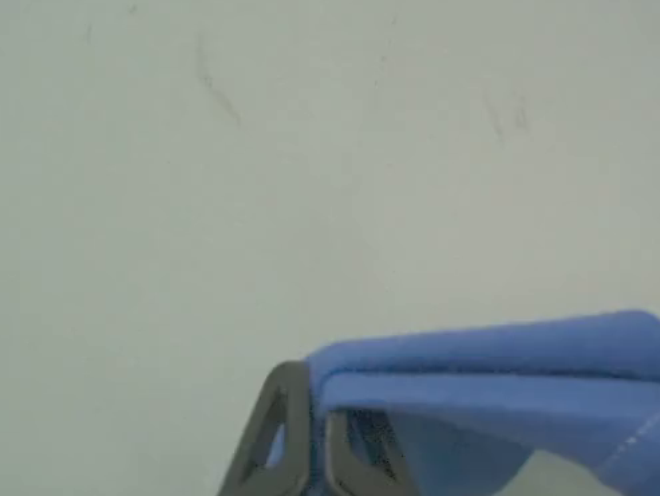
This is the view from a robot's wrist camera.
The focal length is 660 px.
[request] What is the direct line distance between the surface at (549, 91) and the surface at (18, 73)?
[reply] Close to 7 in.
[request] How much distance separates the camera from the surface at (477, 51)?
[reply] The depth is 8 in.
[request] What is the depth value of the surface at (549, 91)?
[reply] Roughly 8 in.
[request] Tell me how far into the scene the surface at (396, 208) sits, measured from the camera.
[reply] 9 in from the camera.
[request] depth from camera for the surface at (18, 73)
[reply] Looks like 8 in.
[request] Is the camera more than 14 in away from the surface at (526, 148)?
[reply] no
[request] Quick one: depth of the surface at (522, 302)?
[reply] 10 in from the camera.
